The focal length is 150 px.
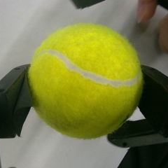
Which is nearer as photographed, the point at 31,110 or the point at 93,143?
the point at 31,110

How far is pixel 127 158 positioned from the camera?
7.98 inches

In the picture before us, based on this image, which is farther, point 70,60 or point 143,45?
point 143,45

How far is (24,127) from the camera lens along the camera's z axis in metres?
0.161

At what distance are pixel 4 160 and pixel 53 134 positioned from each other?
59mm

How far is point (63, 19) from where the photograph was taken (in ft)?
0.510

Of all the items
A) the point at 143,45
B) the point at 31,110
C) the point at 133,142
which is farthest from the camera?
the point at 143,45

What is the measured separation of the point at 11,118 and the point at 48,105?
0.019 m

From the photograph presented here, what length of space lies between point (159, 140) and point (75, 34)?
0.088 m

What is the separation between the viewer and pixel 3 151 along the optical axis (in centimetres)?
15.8

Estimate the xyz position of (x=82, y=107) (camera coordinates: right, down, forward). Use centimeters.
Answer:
(-0.1, 1.0, 6.4)

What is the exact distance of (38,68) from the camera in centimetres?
7.1

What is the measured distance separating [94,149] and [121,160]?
1.68 inches

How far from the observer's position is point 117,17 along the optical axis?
0.171m

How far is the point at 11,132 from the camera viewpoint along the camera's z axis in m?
0.072

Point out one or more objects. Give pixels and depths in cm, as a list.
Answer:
- tennis ball (85, 80): 6.1 cm

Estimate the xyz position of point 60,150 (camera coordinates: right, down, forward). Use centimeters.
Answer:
(-2.8, 7.8, 17.6)

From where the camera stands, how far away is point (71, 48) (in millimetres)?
64
